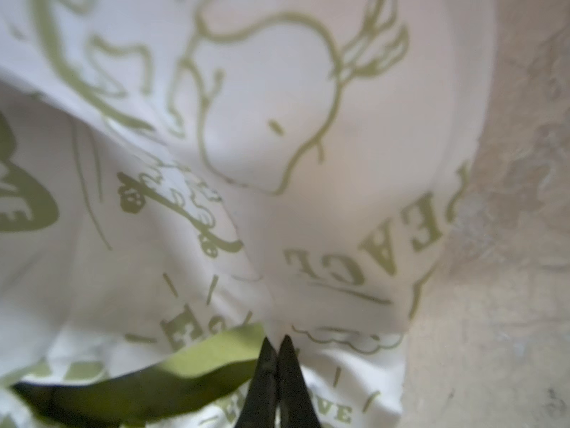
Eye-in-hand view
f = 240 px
Query: How much distance separates the camera from point (483, 149)?
Options: 9 cm | 20 cm
Result: 9 cm
Query: Tell me the distance from the viewpoint to point (552, 318).
Options: 10 cm | 5 cm | 7 cm
Result: 10 cm
Query: How much distance separates the camera from point (492, 293)?
Options: 10 cm | 6 cm
Result: 10 cm
